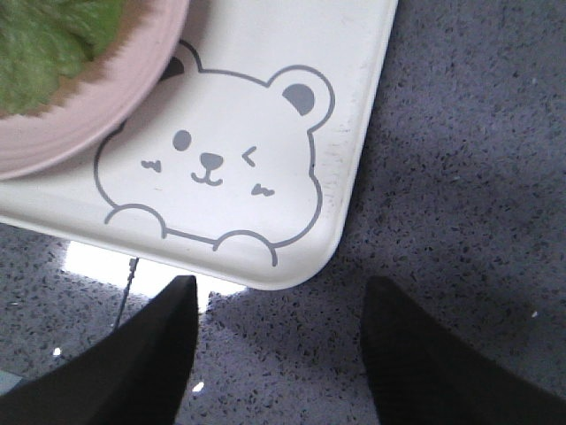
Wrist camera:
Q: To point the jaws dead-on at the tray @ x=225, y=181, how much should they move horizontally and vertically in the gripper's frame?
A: It needs 1.1 in left and 0.1 in up.
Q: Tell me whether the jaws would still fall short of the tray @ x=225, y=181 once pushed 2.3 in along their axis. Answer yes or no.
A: Yes
